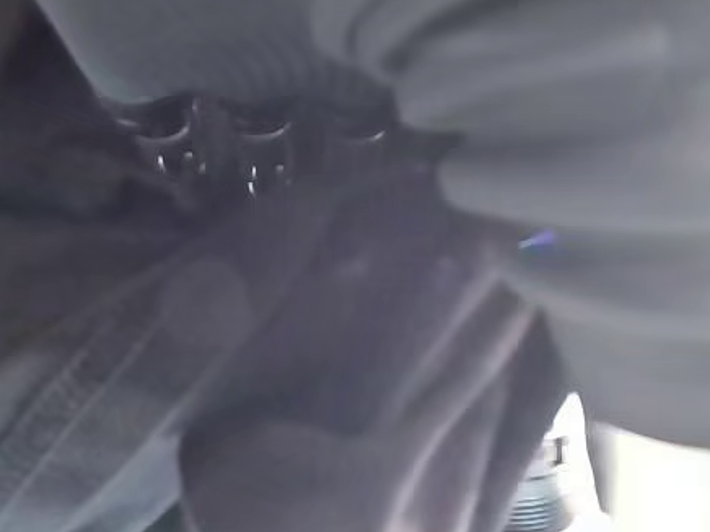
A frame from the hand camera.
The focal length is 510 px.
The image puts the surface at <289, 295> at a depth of 87 millimeters.
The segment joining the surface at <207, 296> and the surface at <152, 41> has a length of 39 millimeters.
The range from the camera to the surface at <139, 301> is 87 millimeters.
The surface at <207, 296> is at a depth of 86 millimeters.
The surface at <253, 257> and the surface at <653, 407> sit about 64 millimeters from each other.
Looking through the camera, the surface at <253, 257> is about 87 millimeters away.
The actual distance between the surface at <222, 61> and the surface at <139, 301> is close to 42 millimeters.
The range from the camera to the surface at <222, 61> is 73 millimeters.
